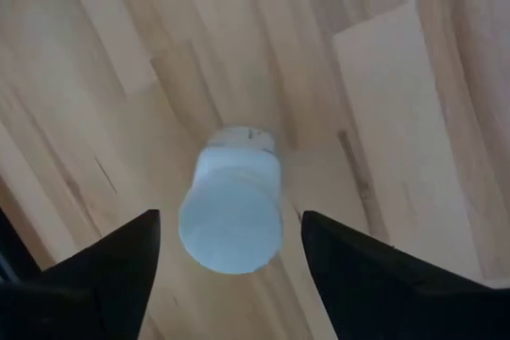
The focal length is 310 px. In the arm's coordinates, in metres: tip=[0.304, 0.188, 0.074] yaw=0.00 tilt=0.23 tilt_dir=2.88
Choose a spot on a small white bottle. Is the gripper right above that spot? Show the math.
Small white bottle: pixel (231, 212)
Where the gripper would land: (241, 214)
Error right in the picture ≈ -0.004 m
Error up in the picture ≈ 0.000 m
Picture right, in the arm's axes = (cos(yaw), sin(yaw)) = (cos(0.00), sin(0.00)) = (1.000, 0.000)
Picture up, in the arm's axes = (-sin(yaw), cos(yaw)) = (0.000, 1.000)
Move = error right × picture right + error up × picture up = -0.004 × (1.000, 0.000) + 0.000 × (0.000, 1.000) = (-0.004, 0.000) m
New position = tip + move = (0.304, 0.188) + (-0.004, 0.000) = (0.300, 0.188) m
Distance to move = √((-0.004)² + 0.000²) = 0.004 m
Lined up (within 0.02 m)? 0.004 < 0.02, so yes
